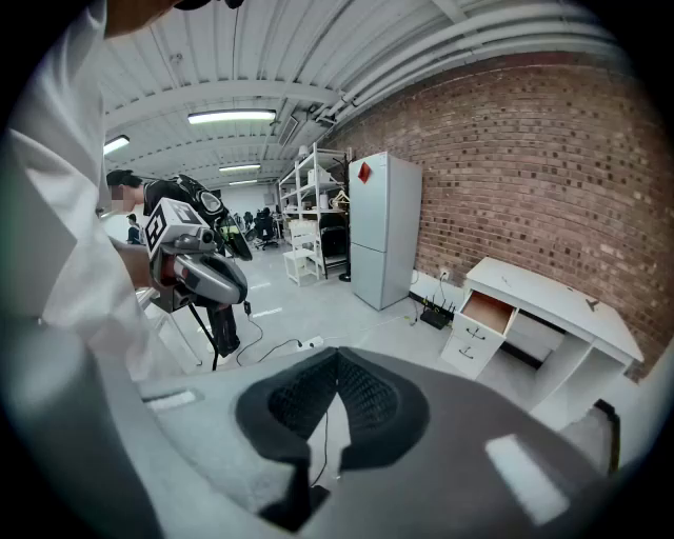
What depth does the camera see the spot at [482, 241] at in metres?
1.11
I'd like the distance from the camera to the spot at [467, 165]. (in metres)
1.03
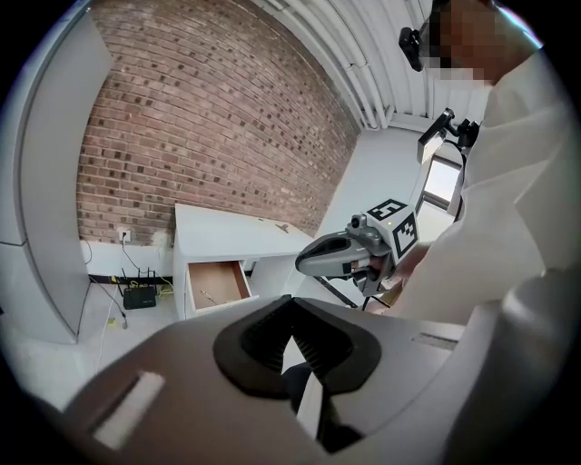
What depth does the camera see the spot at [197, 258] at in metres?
0.49
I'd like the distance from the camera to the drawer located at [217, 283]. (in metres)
0.68
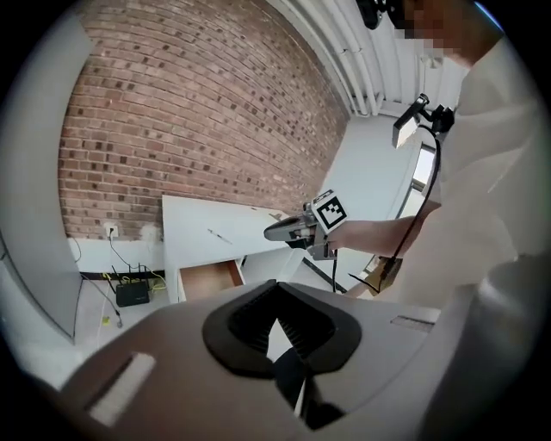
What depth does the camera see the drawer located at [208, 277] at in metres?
0.59
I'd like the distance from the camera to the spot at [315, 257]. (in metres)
0.30
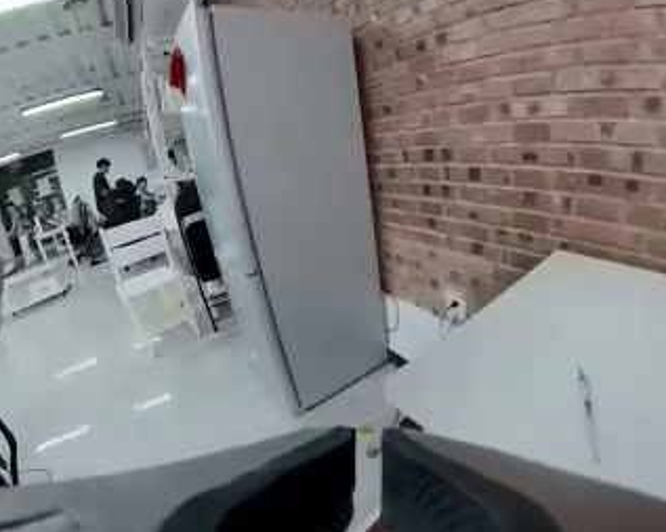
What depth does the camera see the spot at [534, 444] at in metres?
0.27
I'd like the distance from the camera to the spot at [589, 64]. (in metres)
0.50
